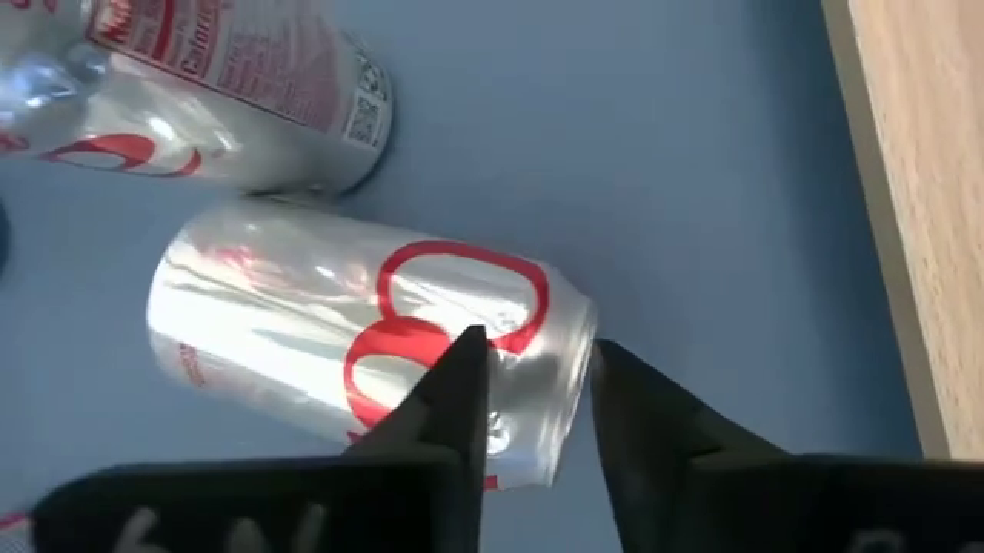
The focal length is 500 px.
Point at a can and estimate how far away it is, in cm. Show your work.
Position in the image: (312, 304)
Opposite edges: (335, 439), (399, 229)
Apparent span = √((399 − 335)² + (439 − 229)²) = 220 px
True span ≈ 5.7 cm
Distance from the camera = focal length × true span ÷ apparent span = 500 × 5.7 ÷ 220 = 13.0 cm
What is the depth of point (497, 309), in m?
0.12
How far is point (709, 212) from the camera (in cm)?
14.9
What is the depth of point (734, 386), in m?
0.15
